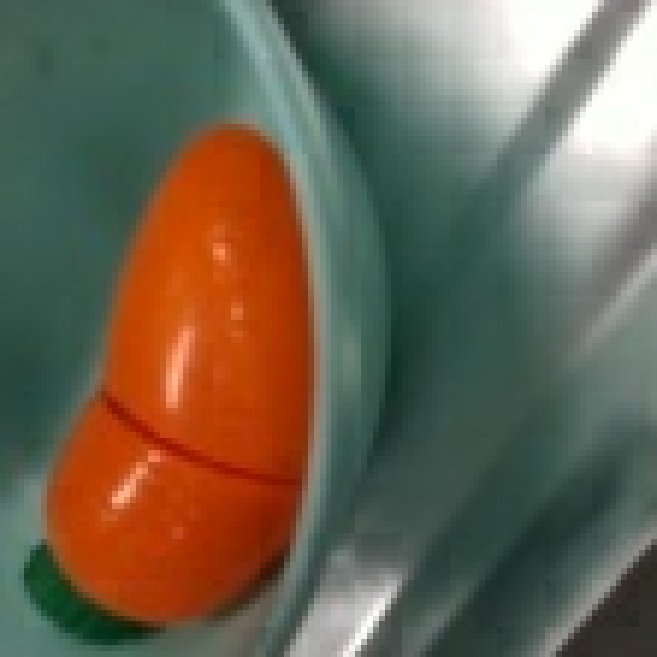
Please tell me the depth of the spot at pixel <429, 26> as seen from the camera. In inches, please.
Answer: 5 inches.
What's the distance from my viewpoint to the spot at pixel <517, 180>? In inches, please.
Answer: 5 inches.
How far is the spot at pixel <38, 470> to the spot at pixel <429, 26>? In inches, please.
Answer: 4 inches.
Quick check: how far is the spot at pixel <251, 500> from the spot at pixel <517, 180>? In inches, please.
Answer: 2 inches.
